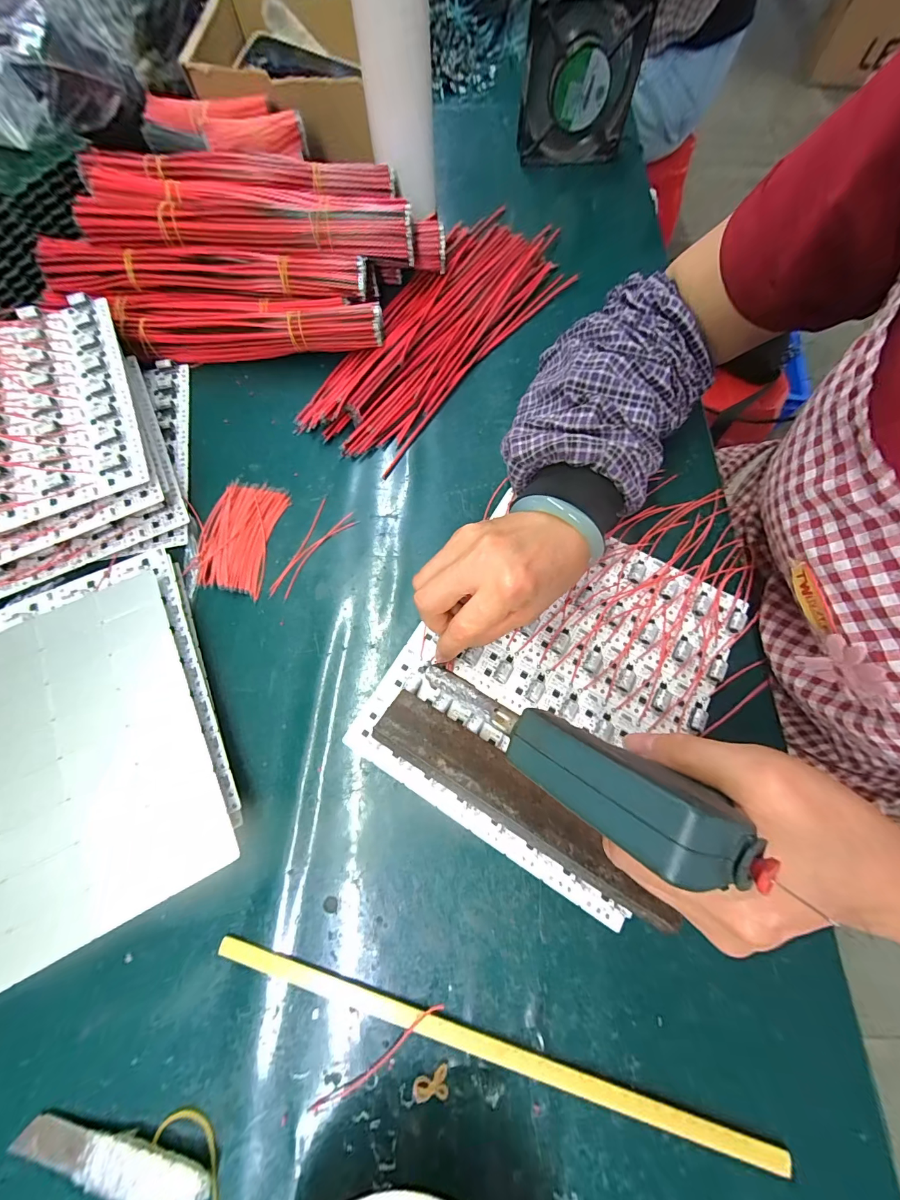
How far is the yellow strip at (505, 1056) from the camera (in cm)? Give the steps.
Endpoints: (220, 943), (793, 1167)
Real size ≈ 33.7 cm
Size in pixels = √((793 − 220)² + (1167 − 943)²) = 615 px
Focal length ≈ 400 px
Depth = focal length × real size / size in pixels = 400 × 33.7 / 615 = 21.9 cm
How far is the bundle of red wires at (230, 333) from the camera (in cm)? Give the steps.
Endpoints: (116, 327), (384, 338)
Real size ≈ 25.4 cm
Size in pixels = √((384 − 116)² + (338 − 327)²) = 268 px
Depth = focal length × real size / size in pixels = 400 × 25.4 / 268 = 37.9 cm
